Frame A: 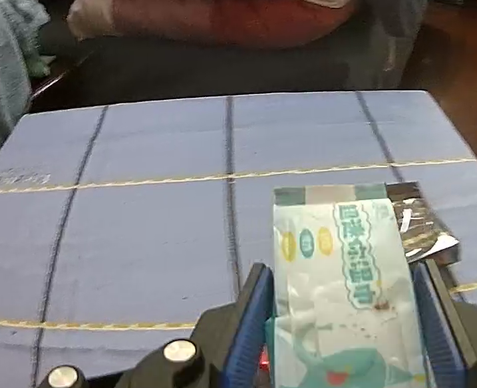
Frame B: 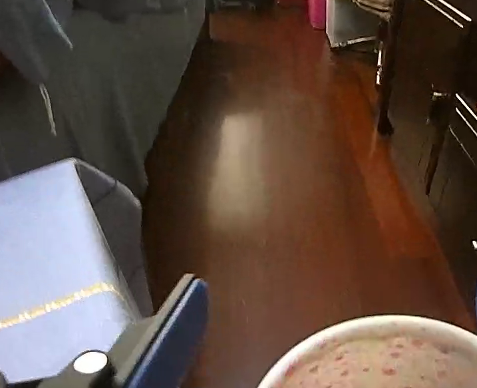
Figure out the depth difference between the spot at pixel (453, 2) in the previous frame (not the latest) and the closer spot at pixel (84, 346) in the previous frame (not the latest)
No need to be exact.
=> Around 78 in, I think.
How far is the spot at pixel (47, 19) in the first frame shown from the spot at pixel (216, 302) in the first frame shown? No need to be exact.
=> Around 27 in, point to point.
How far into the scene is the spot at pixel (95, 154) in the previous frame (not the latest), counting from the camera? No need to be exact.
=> Roughly 17 in.
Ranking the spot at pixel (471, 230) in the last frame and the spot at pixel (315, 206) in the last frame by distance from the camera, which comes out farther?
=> My answer is the spot at pixel (315, 206) in the last frame.
